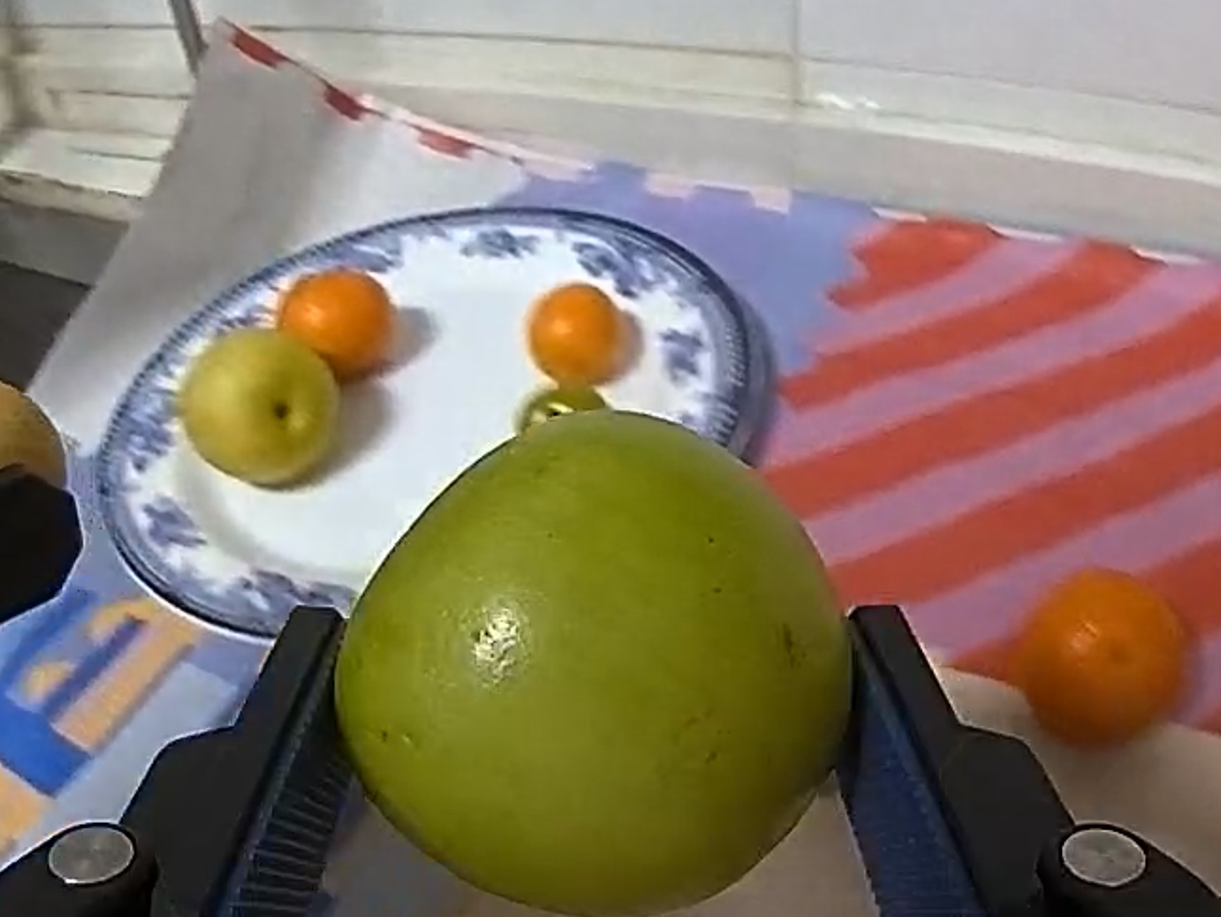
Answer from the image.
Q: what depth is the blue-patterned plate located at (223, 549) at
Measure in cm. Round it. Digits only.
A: 34
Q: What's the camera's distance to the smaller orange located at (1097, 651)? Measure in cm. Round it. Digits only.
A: 24
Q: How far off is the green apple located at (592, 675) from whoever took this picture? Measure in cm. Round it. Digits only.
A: 9
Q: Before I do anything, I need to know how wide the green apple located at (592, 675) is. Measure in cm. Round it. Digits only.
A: 4
